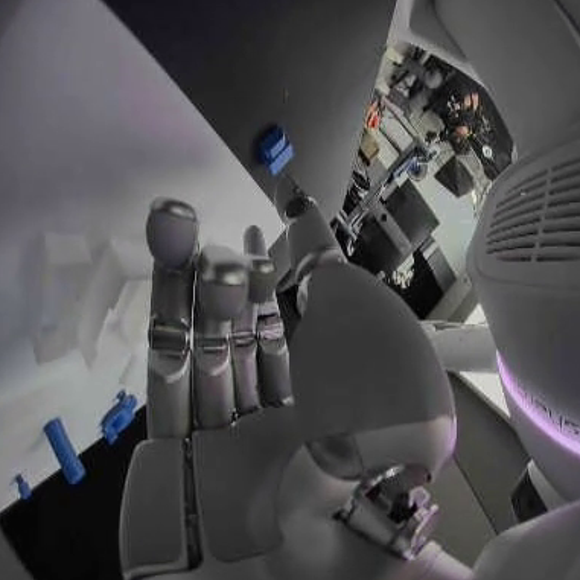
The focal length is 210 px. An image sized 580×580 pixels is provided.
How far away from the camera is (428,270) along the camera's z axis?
2.369 m

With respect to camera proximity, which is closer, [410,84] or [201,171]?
[201,171]

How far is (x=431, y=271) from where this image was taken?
2.368 meters

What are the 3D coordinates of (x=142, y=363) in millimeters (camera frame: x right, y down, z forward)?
(-166, 66, 190)

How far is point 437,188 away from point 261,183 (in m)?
3.026

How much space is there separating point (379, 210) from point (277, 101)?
1094mm

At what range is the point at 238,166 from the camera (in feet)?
0.416

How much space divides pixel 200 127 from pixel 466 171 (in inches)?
111.38

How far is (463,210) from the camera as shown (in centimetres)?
213.2

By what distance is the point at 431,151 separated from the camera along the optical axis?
83.6 cm

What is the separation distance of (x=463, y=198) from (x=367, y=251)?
7.486 ft

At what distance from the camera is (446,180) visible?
6.198 feet

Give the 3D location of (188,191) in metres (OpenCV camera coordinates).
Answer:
(-0.060, -0.046, 0.106)

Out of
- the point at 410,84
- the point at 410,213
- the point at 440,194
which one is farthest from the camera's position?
the point at 440,194

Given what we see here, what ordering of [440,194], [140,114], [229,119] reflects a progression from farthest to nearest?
[440,194] → [229,119] → [140,114]

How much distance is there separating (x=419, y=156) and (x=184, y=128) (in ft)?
4.014

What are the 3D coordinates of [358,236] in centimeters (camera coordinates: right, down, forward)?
(42.5, -26.6, 120.9)

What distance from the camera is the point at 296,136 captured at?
0.153 metres

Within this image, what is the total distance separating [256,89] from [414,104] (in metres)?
2.295

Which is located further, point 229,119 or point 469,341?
point 469,341

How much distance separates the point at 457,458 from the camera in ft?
3.407

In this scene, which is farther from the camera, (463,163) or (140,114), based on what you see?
(463,163)

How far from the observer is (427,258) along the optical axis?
236.4cm
